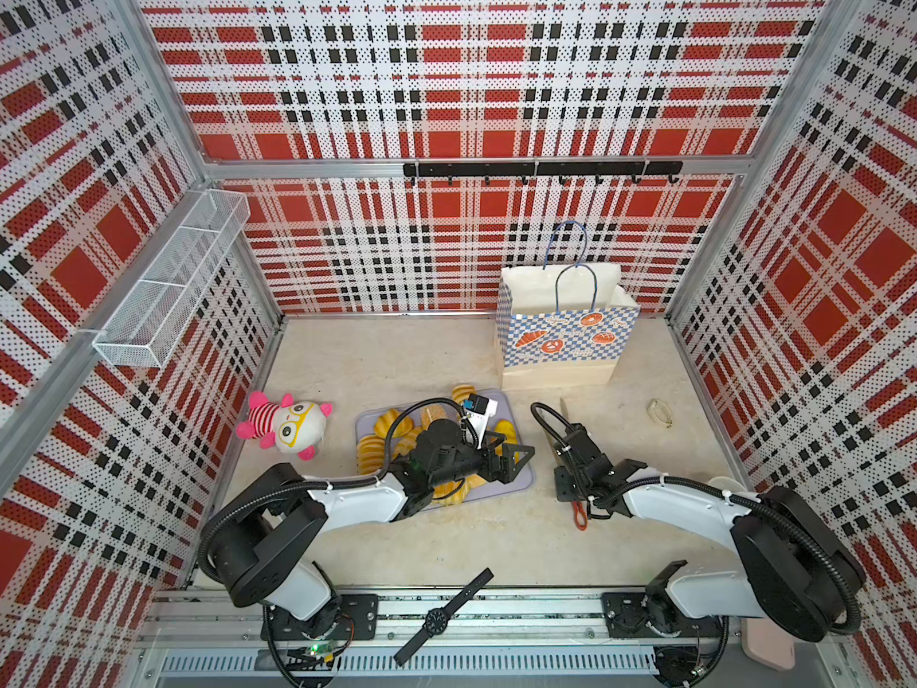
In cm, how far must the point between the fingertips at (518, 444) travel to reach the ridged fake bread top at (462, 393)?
24.2
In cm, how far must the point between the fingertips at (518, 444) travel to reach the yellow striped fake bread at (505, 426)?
14.4
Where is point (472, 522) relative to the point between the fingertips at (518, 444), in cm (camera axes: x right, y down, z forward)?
-8.6, 17.0, 5.1
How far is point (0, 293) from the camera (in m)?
0.523
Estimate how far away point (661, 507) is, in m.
0.574
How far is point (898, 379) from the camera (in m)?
0.637
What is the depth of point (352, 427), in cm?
99.6
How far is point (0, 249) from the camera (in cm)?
52.3
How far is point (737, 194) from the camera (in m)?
0.945
